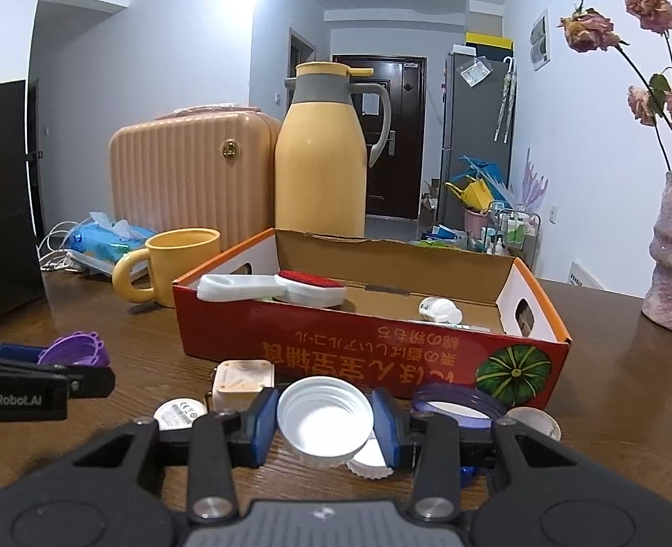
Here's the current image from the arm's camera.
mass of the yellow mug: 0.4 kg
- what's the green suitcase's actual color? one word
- pink
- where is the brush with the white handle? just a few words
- in the red cardboard box
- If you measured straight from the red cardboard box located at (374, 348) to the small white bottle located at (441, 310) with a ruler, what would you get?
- about 10 centimetres
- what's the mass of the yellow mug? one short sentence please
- the yellow mug has a mass of 0.4 kg.
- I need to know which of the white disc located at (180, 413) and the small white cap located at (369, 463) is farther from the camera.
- the white disc
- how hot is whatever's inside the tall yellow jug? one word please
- unknown
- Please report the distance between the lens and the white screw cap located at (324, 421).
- about 13 centimetres
